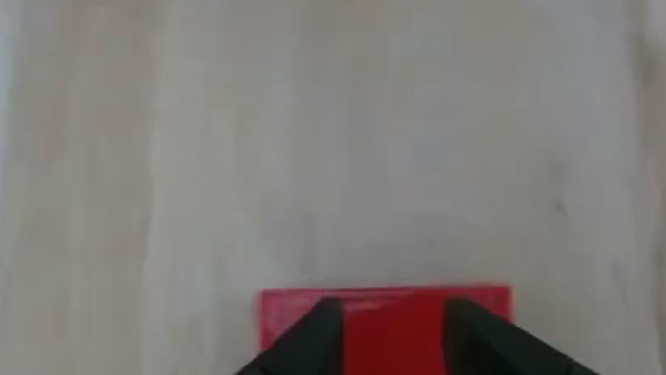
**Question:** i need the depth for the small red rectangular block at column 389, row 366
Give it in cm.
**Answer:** 11.9 cm

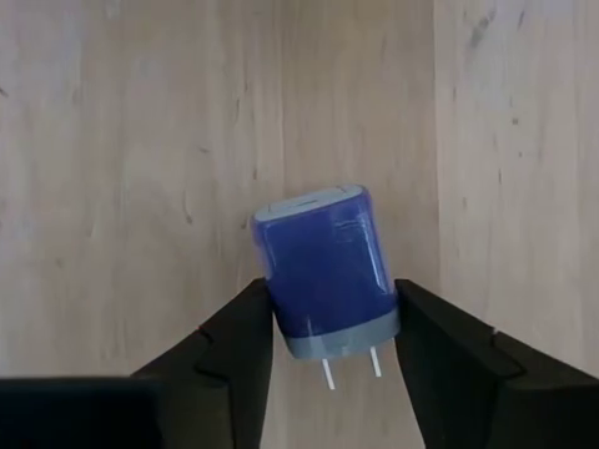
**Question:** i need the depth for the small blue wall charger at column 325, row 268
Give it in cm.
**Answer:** 8.7 cm

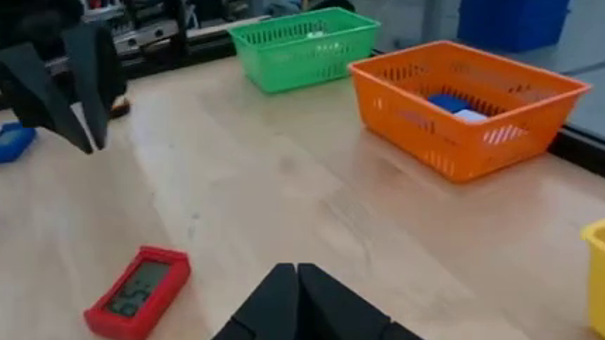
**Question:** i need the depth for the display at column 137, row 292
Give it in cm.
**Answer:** 25.2 cm

